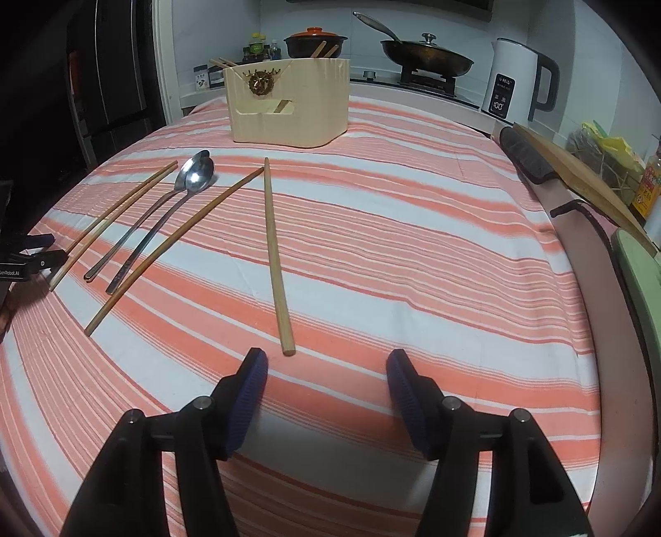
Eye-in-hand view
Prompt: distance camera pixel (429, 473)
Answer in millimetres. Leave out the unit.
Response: 84

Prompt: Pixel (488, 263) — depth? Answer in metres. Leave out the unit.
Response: 0.165

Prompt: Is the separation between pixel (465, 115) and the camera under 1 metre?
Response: Yes.

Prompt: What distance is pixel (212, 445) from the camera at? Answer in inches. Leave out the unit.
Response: 2.4

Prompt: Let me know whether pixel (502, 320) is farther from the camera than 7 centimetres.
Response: Yes.

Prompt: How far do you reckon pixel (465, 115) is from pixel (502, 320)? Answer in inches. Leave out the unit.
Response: 23.0

